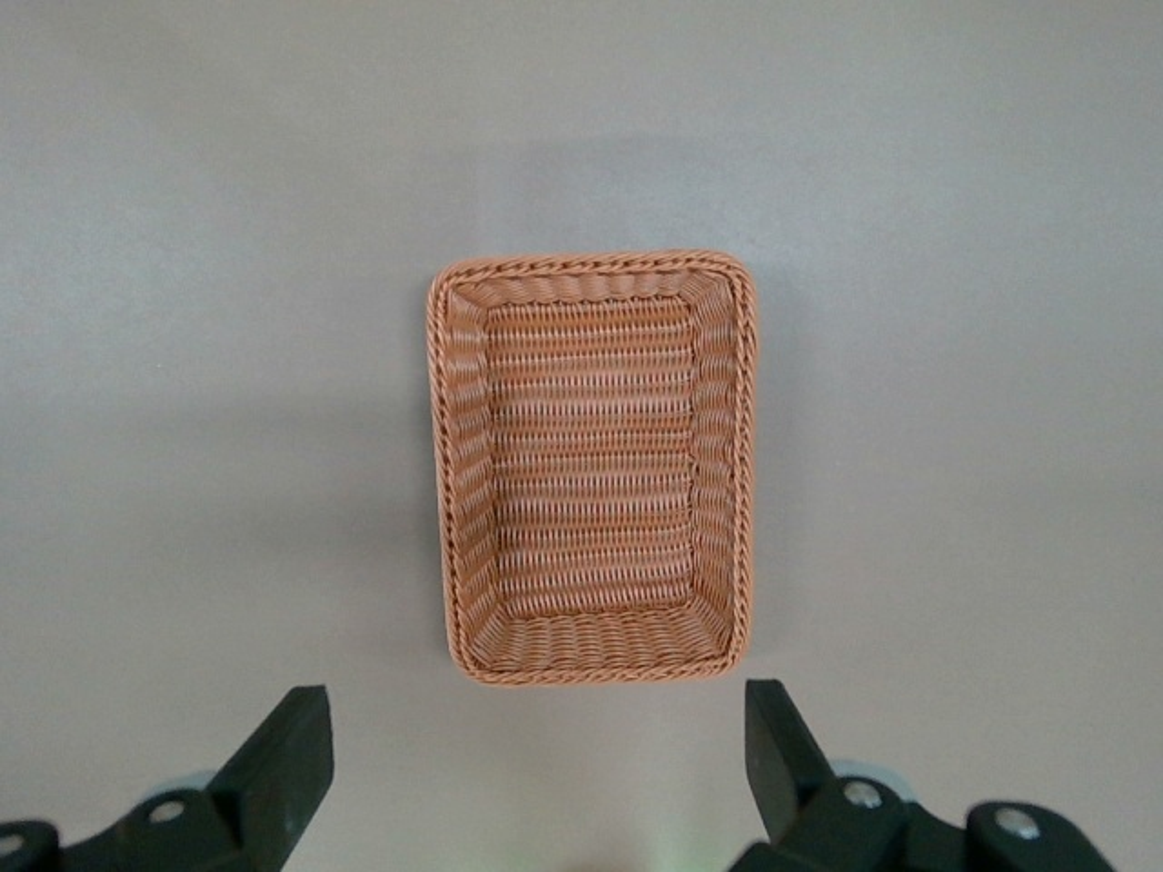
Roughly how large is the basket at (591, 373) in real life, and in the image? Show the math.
Actual size ≈ 33.4 cm
Opposite edges: (588, 254), (606, 681)
Apparent size = √((606 - 588)² + (681 - 254)²) = 427 px
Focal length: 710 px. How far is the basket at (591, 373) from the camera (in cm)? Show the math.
Depth = focal length · actual size / apparent size = 710 · 33.4 / 427 = 55.5 cm
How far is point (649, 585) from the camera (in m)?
0.62
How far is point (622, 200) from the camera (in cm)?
56.7
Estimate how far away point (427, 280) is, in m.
0.58
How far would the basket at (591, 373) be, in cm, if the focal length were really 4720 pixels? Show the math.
Depth = focal length · actual size / apparent size = 4720 · 33.4 / 427 = 369.2 cm
